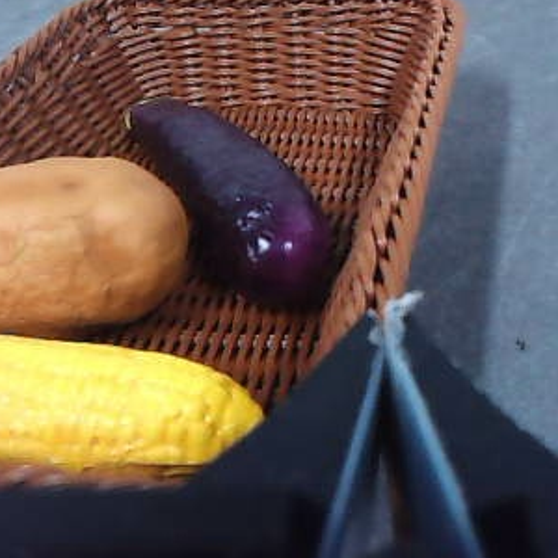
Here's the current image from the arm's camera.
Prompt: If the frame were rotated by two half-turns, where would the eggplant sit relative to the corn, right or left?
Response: right

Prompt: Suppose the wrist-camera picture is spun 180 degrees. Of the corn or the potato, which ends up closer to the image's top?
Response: the corn

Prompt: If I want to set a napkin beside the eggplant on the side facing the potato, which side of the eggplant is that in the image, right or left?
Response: left

